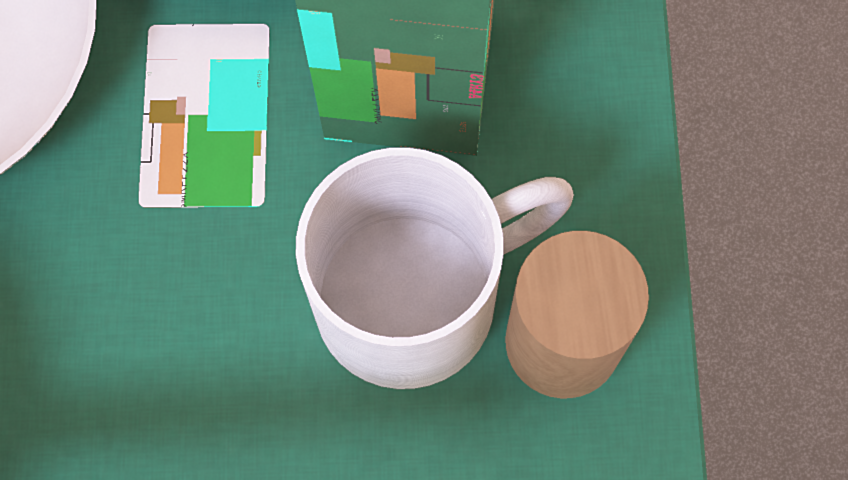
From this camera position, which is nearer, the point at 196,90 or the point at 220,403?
the point at 220,403

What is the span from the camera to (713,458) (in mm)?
1410

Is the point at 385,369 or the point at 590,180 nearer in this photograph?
the point at 385,369

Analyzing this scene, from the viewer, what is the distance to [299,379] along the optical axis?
56.9cm

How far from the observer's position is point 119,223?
59.0 centimetres

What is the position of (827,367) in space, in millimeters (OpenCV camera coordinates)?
(421, 133, 1437)

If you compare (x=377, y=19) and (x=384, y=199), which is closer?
(x=377, y=19)

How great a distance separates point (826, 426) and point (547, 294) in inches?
39.57

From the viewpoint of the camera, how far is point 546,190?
52.1cm

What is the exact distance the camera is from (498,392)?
0.567 metres

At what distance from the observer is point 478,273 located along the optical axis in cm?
57.8

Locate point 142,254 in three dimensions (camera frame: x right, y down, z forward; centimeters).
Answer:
(-12.0, 0.6, 58.6)

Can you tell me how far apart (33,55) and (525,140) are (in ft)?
0.720

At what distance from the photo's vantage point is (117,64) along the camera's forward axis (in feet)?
2.008

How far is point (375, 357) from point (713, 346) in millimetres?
985

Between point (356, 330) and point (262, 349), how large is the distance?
0.302 feet

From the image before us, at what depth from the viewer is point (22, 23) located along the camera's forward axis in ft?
2.011

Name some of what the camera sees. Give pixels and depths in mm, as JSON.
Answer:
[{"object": "mug", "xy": [412, 261], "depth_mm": 580}]
